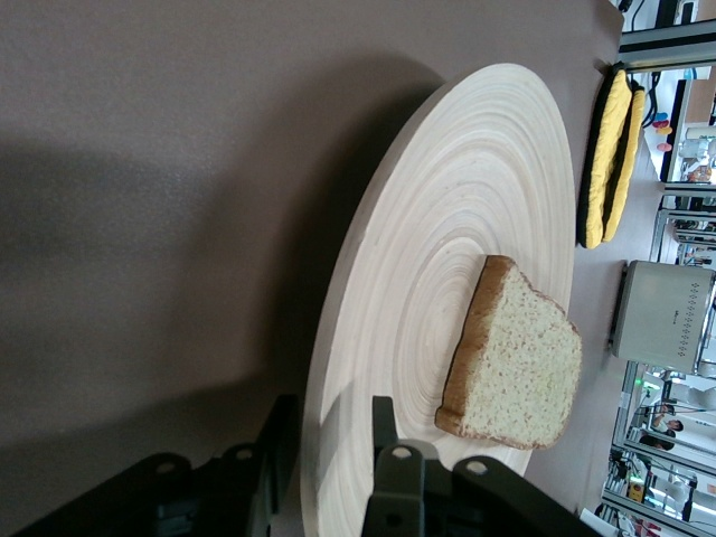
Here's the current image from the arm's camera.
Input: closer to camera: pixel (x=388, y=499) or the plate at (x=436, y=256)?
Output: pixel (x=388, y=499)
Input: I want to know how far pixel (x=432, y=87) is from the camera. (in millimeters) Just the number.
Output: 241
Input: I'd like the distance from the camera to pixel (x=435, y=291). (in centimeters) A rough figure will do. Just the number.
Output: 25
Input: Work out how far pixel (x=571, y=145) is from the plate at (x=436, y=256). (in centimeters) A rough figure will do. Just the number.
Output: 35
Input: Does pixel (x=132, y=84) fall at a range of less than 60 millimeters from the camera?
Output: nope
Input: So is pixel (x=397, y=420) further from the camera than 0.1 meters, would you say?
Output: yep
